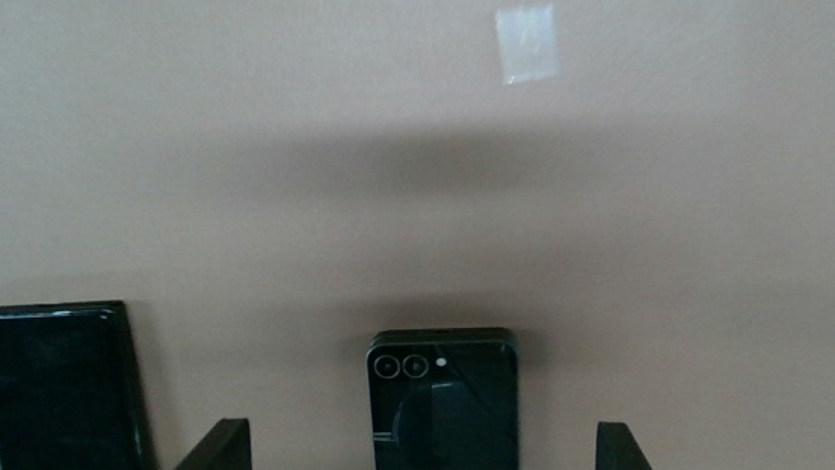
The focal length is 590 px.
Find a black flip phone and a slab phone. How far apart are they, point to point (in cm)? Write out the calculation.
Black flip phone: at (444, 411), depth ≈ 27.3 cm
Slab phone: at (58, 411), depth ≈ 28.3 cm
Gap in the image plane ≈ 18.9 cm
Depth gap = 28.3 - 27.3 = 1.0 cm
Straight-line distance = √(gap in the image plane² + depth gap²) = √(18.9² + 1.0²) = 18.9 cm
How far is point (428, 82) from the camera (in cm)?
25.7
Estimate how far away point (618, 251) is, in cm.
27.6
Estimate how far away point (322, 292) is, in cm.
28.0
